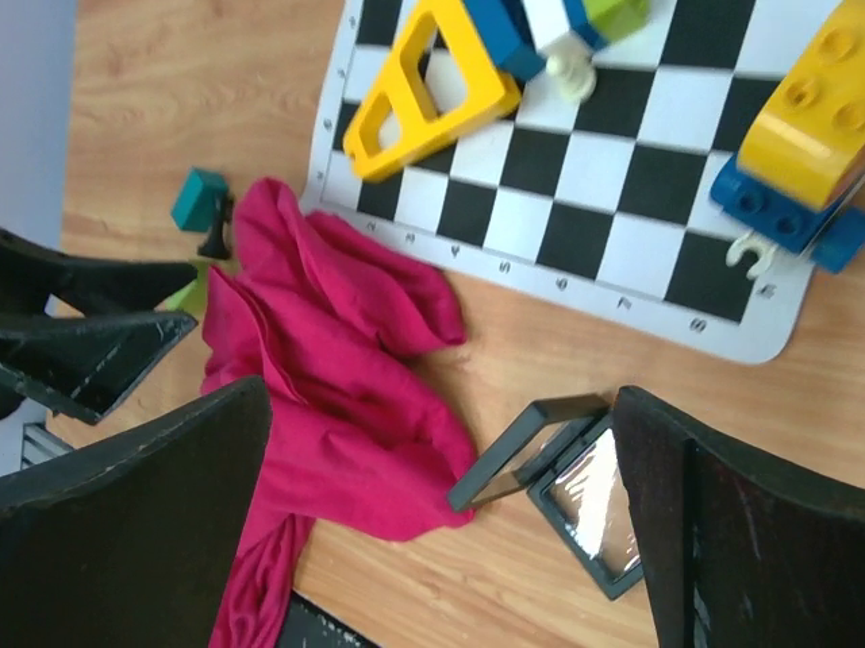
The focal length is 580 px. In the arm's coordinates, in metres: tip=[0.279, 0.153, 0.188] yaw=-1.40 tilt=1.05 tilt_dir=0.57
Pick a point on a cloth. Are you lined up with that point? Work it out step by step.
Cloth: at (330, 309)
Where the gripper would land if lowered vertically: (645, 368)
Error right in the image: about -0.176 m
Error up in the image: about 0.034 m
Image right, in the arm's axes = (cos(yaw), sin(yaw)) = (cos(-1.40), sin(-1.40)) = (0.170, -0.985)
Image up, in the arm's axes = (-sin(yaw), cos(yaw)) = (0.985, 0.170)
Move = error right * image right + error up * image up = -0.176 * (0.170, -0.985) + 0.034 * (0.985, 0.170) = (0.004, 0.179) m
Goal = tip + move = (0.279, 0.153) + (0.004, 0.179) = (0.283, 0.332) m
Distance to move = sqrt(0.004^2 + 0.179^2) = 0.179 m
Lined up (within 0.02 m)? 0.179 >= 0.02, so no
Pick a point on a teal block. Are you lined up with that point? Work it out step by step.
Teal block: at (203, 195)
Where the gripper would land if lowered vertically: (645, 368)
Error right in the image: about -0.354 m
Error up in the image: about 0.139 m
Image right, in the arm's axes = (cos(yaw), sin(yaw)) = (cos(-1.40), sin(-1.40)) = (0.170, -0.985)
Image up, in the arm's axes = (-sin(yaw), cos(yaw)) = (0.985, 0.170)
Move = error right * image right + error up * image up = -0.354 * (0.170, -0.985) + 0.139 * (0.985, 0.170) = (0.077, 0.372) m
Goal = tip + move = (0.279, 0.153) + (0.077, 0.372) = (0.356, 0.525) m
Distance to move = sqrt(0.077^2 + 0.372^2) = 0.380 m
Lined up (within 0.02 m)? 0.380 >= 0.02, so no
